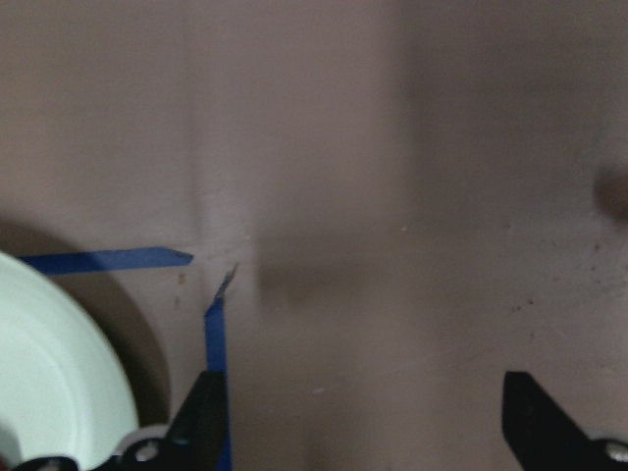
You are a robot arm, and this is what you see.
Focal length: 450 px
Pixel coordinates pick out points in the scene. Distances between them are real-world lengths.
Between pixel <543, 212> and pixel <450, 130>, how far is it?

2.4 inches.

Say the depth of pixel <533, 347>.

9.0 inches.

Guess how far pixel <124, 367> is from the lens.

8.6 inches.

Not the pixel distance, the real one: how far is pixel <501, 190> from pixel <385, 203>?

2.3 inches.

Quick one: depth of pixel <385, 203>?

8.5 inches.

